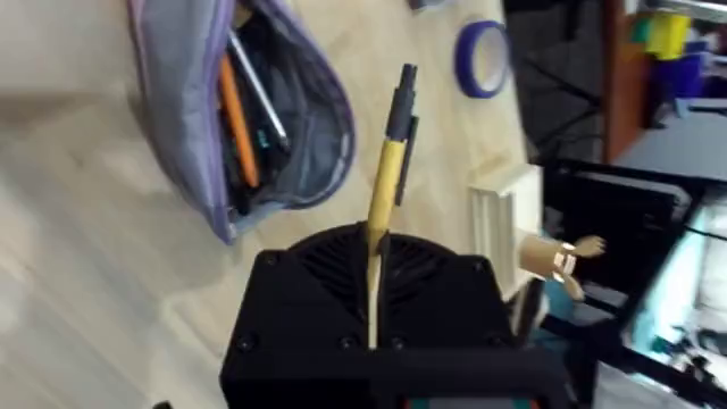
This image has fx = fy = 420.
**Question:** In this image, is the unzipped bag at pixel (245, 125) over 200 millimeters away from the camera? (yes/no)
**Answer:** Yes.

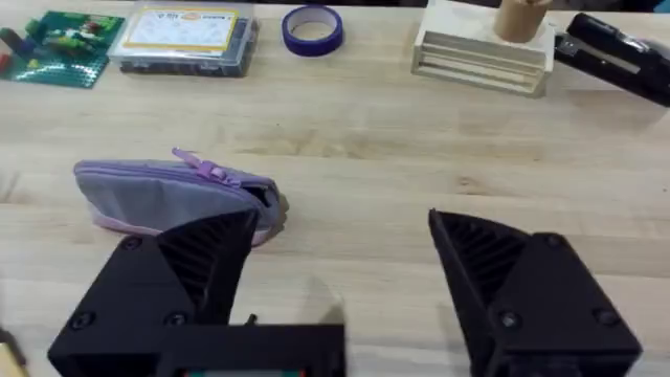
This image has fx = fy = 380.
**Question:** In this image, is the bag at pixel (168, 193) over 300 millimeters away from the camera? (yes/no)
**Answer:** Yes.

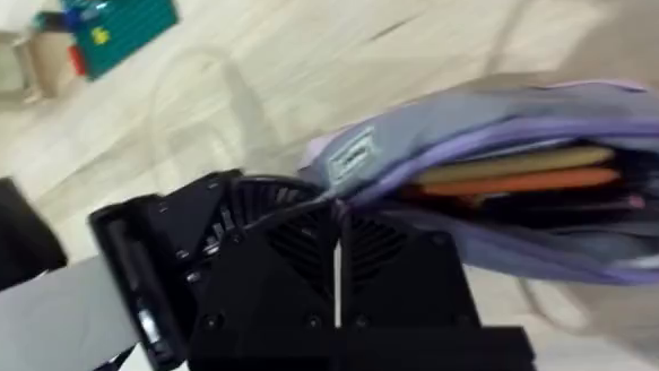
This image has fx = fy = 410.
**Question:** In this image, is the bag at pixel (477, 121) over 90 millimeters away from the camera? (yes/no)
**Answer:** Yes.

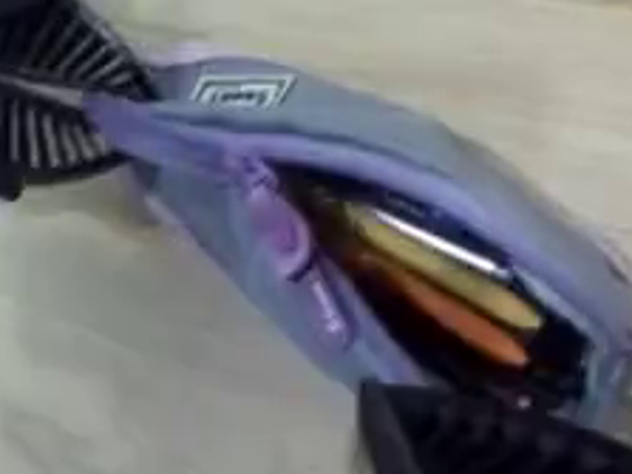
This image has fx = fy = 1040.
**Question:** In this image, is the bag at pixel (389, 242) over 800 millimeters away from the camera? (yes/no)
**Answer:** No.

